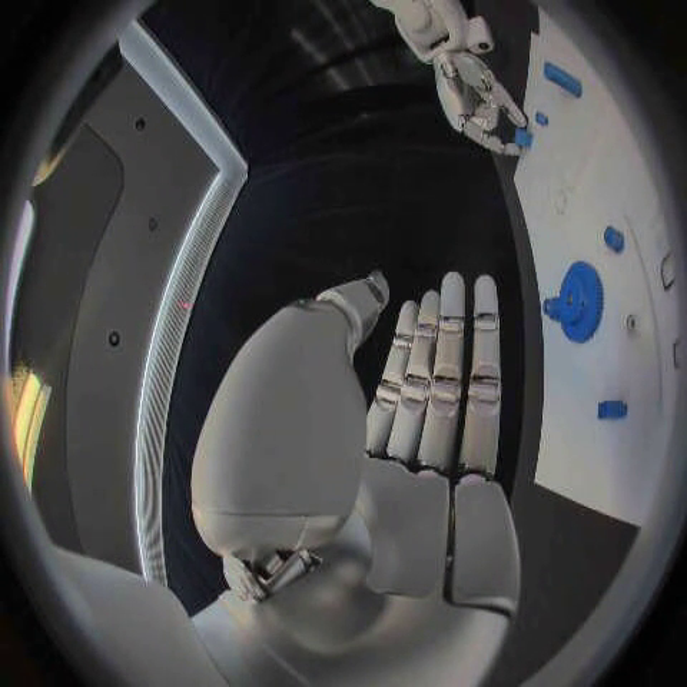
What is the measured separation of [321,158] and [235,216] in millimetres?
642

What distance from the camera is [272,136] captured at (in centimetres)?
100.2

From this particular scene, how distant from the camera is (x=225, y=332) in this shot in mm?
817

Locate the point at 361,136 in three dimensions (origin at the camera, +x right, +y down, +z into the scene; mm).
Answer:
(76, -895, 828)

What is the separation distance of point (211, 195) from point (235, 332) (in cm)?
94.9

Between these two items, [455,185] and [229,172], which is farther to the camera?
[229,172]

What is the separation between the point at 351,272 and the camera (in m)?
0.657

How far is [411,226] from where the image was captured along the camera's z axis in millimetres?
608

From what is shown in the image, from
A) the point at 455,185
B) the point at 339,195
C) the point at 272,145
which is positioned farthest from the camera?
the point at 272,145

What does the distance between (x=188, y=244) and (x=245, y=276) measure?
1.965 feet

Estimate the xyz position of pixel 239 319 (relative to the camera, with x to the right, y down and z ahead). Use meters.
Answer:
(-0.480, -0.087, 0.798)

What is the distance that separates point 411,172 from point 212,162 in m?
1.380

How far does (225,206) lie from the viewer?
111.0cm

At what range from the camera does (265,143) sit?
1057 mm

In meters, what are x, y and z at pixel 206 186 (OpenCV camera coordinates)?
(-0.985, -0.885, 0.992)

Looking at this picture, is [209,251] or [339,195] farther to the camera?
[209,251]

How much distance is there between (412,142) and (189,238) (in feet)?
4.491

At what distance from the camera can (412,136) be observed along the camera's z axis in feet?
2.314

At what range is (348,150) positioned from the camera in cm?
83.2

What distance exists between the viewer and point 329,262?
697 millimetres

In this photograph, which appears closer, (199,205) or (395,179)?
(395,179)

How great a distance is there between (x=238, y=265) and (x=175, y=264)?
50.8cm

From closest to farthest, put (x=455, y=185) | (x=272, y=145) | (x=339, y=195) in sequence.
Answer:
1. (x=455, y=185)
2. (x=339, y=195)
3. (x=272, y=145)
